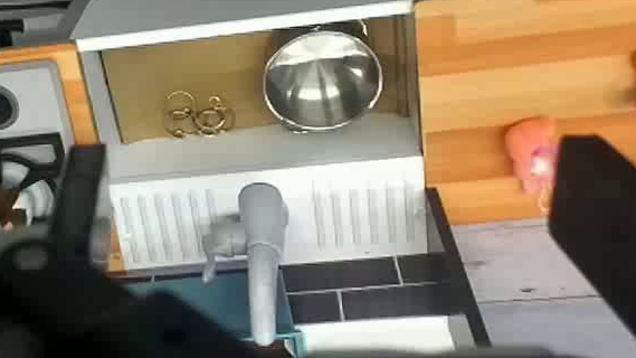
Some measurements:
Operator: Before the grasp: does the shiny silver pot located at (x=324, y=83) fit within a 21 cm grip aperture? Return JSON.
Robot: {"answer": true}
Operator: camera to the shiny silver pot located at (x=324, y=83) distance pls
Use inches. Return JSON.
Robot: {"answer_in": 34.1}
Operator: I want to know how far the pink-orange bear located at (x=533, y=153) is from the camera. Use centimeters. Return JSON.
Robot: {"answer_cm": 77.9}
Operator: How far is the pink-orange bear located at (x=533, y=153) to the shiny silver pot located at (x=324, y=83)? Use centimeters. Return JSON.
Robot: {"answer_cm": 21.5}
